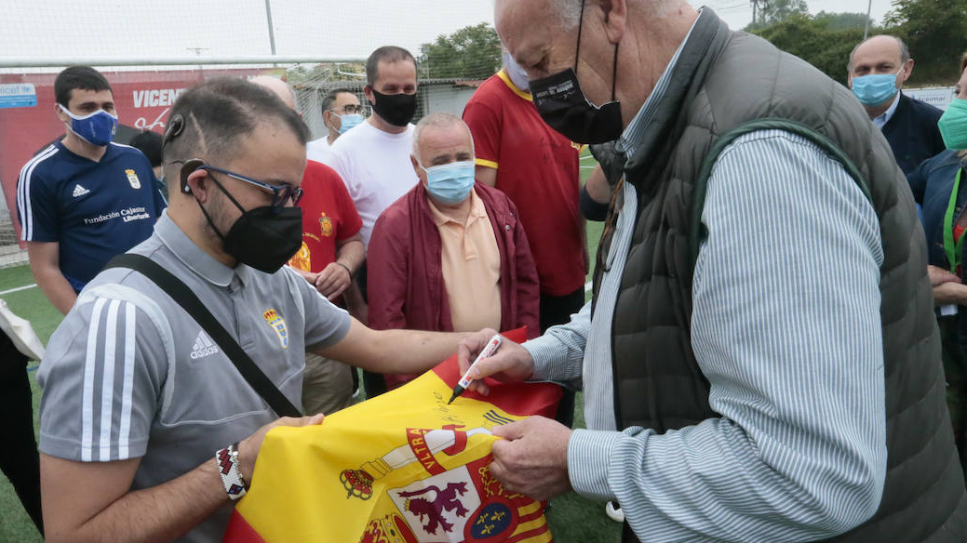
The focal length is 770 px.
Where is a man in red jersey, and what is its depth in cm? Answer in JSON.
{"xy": [534, 191], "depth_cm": 202.0}
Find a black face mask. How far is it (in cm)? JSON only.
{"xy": [575, 102], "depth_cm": 95.1}
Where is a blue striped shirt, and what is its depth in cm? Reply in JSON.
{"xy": [751, 363], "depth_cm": 75.0}
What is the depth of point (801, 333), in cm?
73.4
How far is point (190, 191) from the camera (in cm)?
100.1
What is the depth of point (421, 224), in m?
1.80
